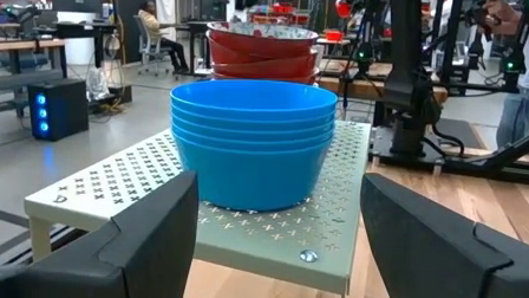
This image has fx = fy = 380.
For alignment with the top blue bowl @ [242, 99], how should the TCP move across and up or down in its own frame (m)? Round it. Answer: It's 0.02m left and 0.03m down in the gripper's frame.
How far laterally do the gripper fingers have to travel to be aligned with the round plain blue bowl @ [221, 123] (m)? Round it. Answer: My estimate is 0.03m left.
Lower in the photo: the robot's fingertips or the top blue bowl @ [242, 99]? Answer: The robot's fingertips are lower in the photo.
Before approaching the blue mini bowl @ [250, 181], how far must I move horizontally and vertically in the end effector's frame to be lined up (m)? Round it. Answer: Shift 0.01m left and 0.06m down.
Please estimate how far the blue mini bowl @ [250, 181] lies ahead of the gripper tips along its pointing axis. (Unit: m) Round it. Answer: 0.12m more.
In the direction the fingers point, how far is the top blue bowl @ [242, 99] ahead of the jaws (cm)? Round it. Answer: I'd say 21cm.
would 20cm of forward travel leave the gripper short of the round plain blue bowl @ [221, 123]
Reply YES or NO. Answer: NO
